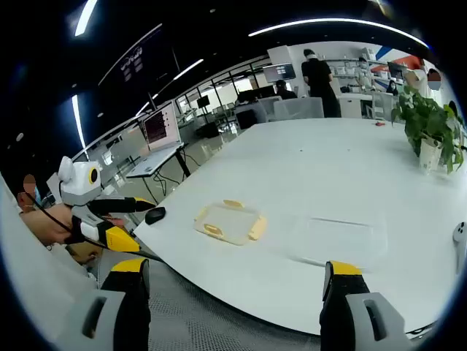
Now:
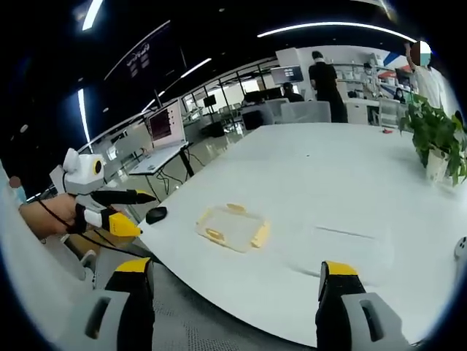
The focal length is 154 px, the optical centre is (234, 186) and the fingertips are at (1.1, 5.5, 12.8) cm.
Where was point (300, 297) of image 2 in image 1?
[300, 286]
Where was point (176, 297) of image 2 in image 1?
[180, 294]
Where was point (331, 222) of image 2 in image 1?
[326, 213]
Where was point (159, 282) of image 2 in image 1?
[159, 281]
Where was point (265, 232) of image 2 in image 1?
[262, 225]
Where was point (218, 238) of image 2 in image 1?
[216, 233]
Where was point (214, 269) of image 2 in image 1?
[214, 263]
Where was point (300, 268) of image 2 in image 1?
[300, 258]
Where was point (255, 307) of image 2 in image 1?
[257, 298]
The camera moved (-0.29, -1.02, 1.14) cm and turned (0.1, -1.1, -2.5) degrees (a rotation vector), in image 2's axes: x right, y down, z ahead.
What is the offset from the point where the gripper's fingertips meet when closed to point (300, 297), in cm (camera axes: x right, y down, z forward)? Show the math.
In image 1: (300, 286)
Lens distortion: too large to triangulate
Depth: about 18.9 cm
Right of the camera: about 10.8 cm
Down from the camera: about 18.2 cm
From the fingertips = (right, down, depth) - fingertips = (10.8, 18.2, 18.9) - (1.1, 5.5, 12.8) = (9.7, 12.7, 6.1) cm
Would the fingertips close on that exact spot? no
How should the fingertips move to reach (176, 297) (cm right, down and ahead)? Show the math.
In image 1: (180, 294)
Lens distortion: too large to triangulate
Depth: about 23.3 cm
Right of the camera: about -11.6 cm
Down from the camera: about 22.2 cm
From the fingertips = (right, down, depth) - fingertips = (-11.6, 22.2, 23.3) - (1.1, 5.5, 12.8) = (-12.7, 16.7, 10.5) cm
Would the fingertips close on that exact spot? no
